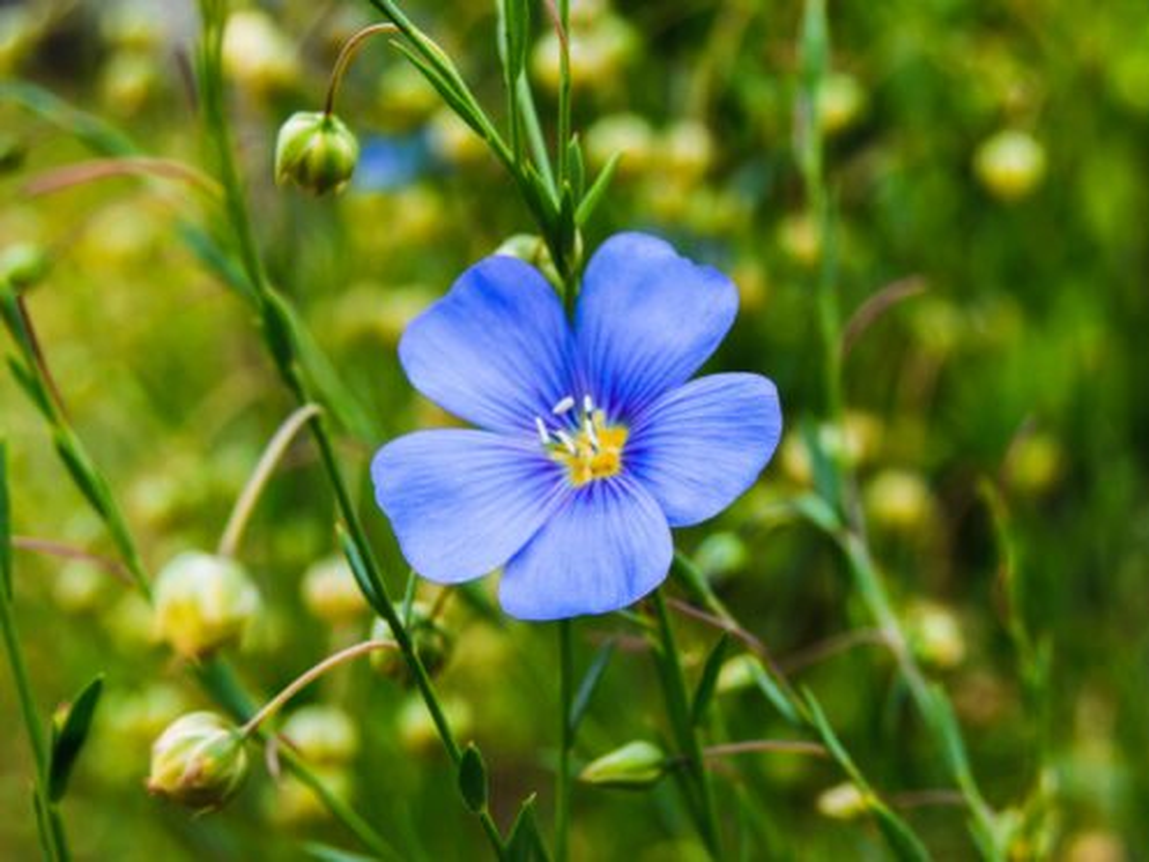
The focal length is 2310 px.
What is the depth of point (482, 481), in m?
0.165
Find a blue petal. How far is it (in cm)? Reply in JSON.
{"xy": [463, 500], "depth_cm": 16.3}
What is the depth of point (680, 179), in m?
0.241
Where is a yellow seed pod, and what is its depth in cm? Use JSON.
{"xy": [199, 761], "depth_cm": 16.0}
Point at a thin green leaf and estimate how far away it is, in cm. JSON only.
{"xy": [331, 384], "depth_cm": 19.2}
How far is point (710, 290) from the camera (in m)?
0.162
